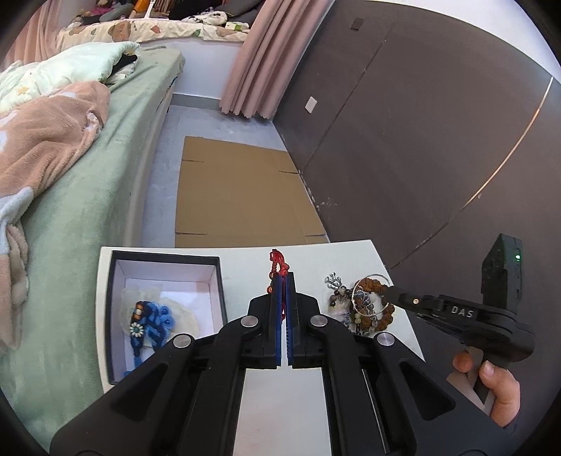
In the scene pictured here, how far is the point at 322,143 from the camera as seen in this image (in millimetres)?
1117

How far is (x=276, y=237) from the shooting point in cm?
93.6

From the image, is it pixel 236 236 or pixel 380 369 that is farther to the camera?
pixel 236 236

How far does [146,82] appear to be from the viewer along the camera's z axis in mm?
506

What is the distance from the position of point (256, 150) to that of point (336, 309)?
1.209 m

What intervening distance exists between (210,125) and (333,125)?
2.697ft

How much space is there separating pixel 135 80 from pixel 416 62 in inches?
42.23

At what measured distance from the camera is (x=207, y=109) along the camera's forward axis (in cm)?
143.4

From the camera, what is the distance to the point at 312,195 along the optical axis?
119.2 cm

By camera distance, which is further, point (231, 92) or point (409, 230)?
point (231, 92)

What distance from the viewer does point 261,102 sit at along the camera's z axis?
1.467 metres

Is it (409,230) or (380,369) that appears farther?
(409,230)

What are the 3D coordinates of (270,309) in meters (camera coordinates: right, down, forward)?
(-0.005, 0.037, 0.089)

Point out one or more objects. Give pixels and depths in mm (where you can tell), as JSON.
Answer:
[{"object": "box", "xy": [220, 291], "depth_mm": 180}, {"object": "blue braid", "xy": [147, 321], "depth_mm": 163}, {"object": "red cord", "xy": [277, 262]}, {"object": "white worktop", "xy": [245, 260], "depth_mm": 279}]

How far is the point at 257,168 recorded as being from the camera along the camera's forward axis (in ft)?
3.921

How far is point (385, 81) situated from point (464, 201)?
61.2 centimetres

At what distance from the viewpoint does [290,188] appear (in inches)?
46.91

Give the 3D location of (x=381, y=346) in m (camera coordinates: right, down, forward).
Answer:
(0.035, 0.042, 0.061)
